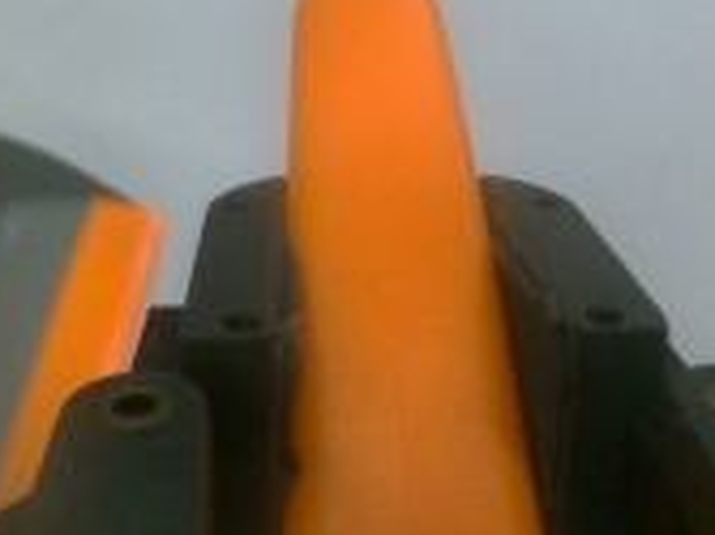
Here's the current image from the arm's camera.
1. Does the spot at (661,258) sit beyond the 14 cm mark from the camera?
Yes
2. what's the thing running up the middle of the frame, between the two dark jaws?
a long, smooth orange object
3. What's the depth of the spot at (378,117) in this frame (centimeters)?
Maybe 11.6 cm.
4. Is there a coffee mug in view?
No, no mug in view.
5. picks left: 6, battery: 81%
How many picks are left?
There are 6 picks left.
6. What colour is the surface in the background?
The background surface is light grey.
